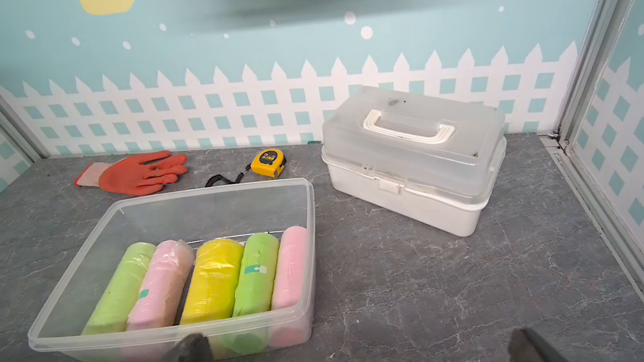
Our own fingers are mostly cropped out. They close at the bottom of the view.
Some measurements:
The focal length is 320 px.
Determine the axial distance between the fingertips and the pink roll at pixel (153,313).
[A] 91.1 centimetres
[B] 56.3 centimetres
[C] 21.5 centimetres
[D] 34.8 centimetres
[C]
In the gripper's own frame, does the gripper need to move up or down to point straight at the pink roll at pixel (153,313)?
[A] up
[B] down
[B]
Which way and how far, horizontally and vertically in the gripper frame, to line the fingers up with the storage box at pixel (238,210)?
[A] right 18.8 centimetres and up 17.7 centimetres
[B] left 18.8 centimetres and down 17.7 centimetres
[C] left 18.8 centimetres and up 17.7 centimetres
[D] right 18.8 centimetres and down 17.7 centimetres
[B]
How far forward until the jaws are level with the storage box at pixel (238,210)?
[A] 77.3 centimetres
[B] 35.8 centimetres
[B]
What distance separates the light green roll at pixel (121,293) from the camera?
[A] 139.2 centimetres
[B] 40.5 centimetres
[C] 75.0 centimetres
[B]
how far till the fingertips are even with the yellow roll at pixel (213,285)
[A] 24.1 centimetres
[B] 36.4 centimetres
[A]
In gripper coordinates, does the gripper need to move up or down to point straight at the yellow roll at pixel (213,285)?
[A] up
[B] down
[B]
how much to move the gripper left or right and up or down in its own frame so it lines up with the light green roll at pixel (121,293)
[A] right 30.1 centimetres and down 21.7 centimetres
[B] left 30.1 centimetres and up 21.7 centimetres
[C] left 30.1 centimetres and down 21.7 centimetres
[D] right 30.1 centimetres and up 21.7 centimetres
[C]
